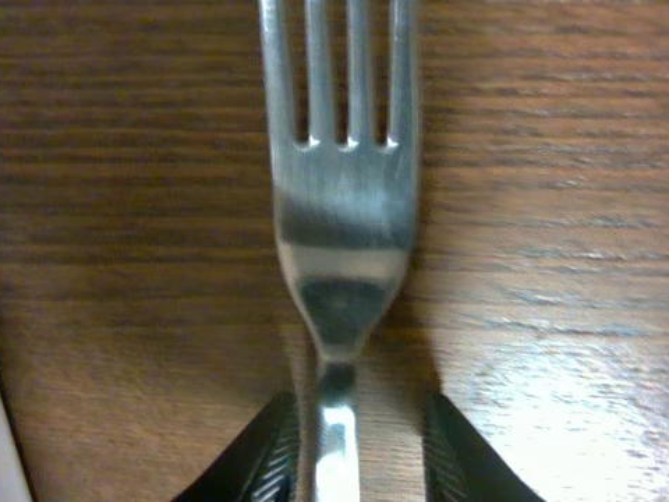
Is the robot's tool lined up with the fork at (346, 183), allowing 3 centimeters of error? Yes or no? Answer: no
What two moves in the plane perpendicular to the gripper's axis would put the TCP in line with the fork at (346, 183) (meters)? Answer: To line the gripper up with the fork at (346, 183) in its own frame, it should move 0.002 meters to the left and 0.048 meters up.
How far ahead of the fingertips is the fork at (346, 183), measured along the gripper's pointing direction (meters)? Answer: For the fingertips to be even with the fork at (346, 183), the arm must advance 0.007 meters.
